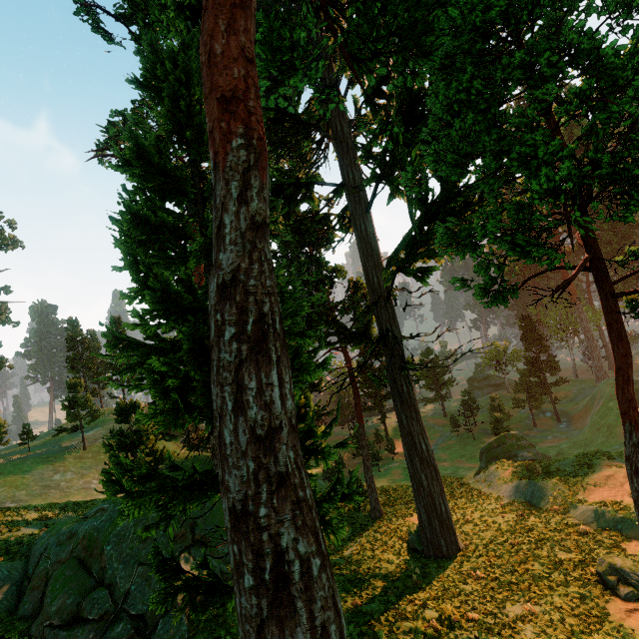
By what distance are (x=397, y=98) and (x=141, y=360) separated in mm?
16716

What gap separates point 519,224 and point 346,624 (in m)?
14.5

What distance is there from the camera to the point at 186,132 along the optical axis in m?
7.36

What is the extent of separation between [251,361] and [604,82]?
36.8 feet

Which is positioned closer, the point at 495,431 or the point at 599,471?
the point at 599,471

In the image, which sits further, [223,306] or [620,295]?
[620,295]

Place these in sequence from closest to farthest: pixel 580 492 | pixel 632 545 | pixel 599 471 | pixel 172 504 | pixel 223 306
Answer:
pixel 223 306 → pixel 172 504 → pixel 632 545 → pixel 580 492 → pixel 599 471

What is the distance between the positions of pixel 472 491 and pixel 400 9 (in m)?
31.1

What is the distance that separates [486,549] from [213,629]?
46.1ft

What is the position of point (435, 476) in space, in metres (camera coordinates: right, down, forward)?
(6.56, 8.87, 18.03)

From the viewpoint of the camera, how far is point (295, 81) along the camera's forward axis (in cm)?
680

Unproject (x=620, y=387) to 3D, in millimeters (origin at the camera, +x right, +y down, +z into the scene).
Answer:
(9613, 2184, 10203)

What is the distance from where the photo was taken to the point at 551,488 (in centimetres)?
2008

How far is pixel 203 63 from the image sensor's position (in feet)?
12.7

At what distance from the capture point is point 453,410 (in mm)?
64188

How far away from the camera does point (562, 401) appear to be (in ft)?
171

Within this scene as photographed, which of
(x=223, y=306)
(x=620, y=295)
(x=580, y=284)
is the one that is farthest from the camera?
(x=580, y=284)

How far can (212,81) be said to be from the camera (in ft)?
12.1

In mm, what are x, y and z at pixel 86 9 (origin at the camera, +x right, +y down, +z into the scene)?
(-17091, -22727, 23422)

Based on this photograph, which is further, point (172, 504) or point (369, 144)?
point (369, 144)

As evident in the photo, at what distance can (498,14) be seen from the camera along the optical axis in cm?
924

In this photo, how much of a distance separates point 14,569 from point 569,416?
59.8 metres

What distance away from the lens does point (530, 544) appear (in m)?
16.1
